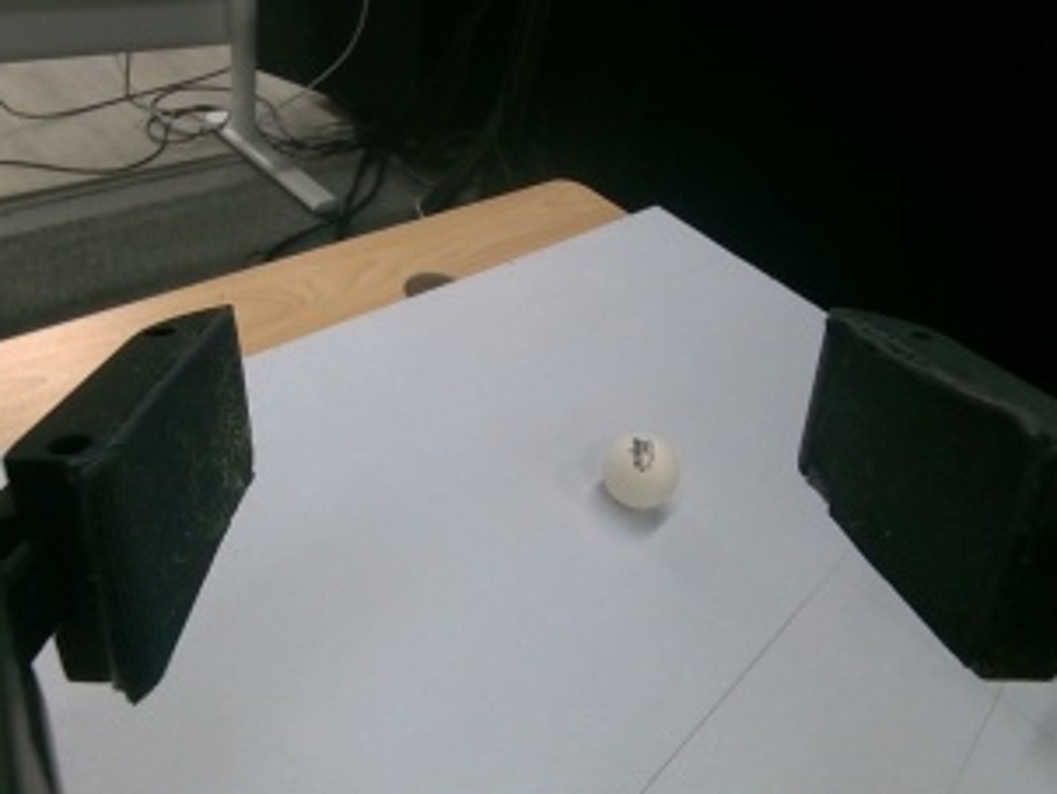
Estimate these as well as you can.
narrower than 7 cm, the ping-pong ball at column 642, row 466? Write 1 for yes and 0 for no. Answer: 1
